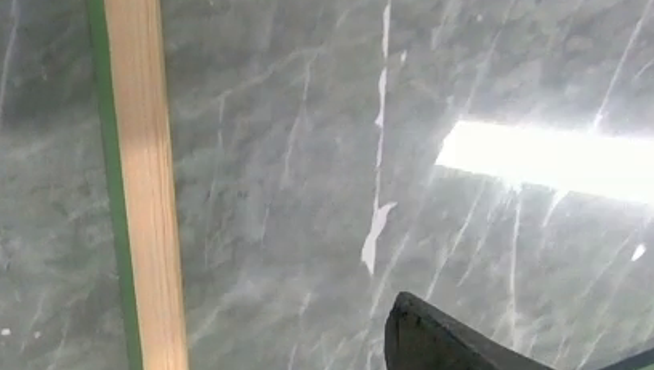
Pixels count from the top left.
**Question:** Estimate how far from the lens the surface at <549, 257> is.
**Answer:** Maybe 0.359 metres.

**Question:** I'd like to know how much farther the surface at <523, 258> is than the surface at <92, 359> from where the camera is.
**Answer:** Depth difference is 0.108 metres.

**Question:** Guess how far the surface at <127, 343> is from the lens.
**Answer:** Roughly 0.246 metres from the viewpoint.

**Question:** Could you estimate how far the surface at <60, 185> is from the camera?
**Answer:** Estimated at 0.214 metres.

